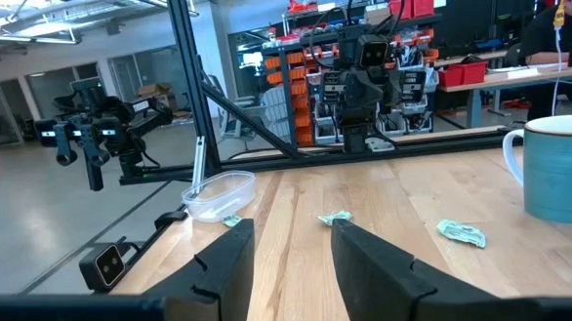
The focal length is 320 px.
With the camera turning leftward, would whatever is at the centre of the current view leave the shot later or earlier than the mug?
[1] later
[2] earlier
[1]
Which is nearer to bumping into the top border of the picture: the pale green packet at (456, 230) or the mug?
[1] the pale green packet
[2] the mug
[2]
With sorted(objs, key=lambda o: o.x), would the mug appear after or before a detection at the image's centre column?
[1] before
[2] after
[2]
